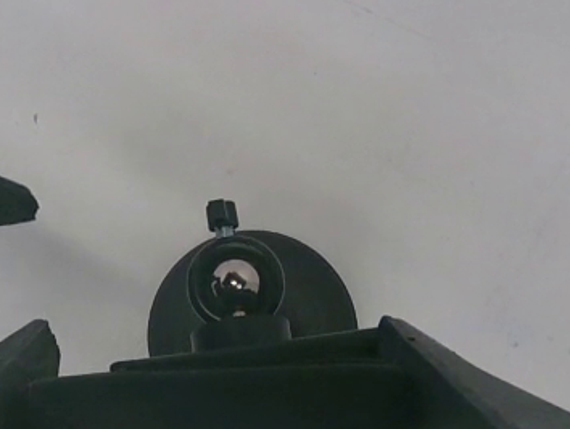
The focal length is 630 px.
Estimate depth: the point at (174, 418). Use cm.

11.1 centimetres.

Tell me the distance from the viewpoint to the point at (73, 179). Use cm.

38.0 centimetres.

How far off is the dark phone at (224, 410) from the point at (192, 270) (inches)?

2.6 inches.

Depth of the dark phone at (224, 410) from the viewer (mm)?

112 millimetres.

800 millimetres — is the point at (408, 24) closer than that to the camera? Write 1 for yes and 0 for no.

1

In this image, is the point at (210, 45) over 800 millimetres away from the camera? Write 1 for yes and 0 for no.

0

